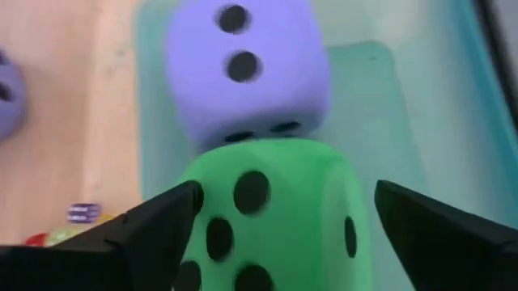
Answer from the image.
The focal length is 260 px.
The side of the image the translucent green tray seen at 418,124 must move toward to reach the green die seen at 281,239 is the left.
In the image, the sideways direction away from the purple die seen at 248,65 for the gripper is right.
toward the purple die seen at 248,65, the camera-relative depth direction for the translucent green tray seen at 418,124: closer
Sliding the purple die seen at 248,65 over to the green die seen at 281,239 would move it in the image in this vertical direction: down.
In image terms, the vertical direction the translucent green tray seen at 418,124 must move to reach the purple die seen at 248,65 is up.
